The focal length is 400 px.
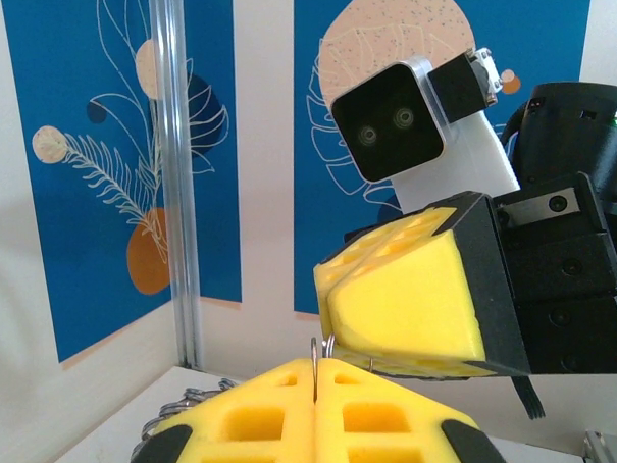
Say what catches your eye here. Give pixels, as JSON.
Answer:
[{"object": "keyring", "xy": [315, 366]}]

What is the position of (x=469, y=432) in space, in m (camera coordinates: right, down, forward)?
(0.025, 0.031, 0.061)

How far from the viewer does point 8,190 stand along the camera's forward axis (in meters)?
0.493

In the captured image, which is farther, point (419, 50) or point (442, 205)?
point (419, 50)

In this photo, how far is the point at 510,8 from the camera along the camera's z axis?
0.547 m

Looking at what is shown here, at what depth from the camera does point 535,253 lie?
0.141 meters

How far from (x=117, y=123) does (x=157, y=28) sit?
0.195 meters

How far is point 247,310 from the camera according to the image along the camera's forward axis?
797 millimetres

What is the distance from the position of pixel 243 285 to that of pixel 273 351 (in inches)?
5.71

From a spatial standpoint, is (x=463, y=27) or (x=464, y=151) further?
(x=463, y=27)

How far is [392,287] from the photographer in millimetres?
102

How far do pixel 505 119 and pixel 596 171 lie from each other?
17.12 inches

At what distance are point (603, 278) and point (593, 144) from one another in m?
0.096

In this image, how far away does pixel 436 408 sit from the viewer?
6.8cm

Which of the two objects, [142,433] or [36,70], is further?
[142,433]

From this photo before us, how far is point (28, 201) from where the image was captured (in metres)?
0.517

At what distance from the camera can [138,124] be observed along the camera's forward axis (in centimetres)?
68.7

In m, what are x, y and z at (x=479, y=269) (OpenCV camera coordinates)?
(0.049, 0.011, 0.113)
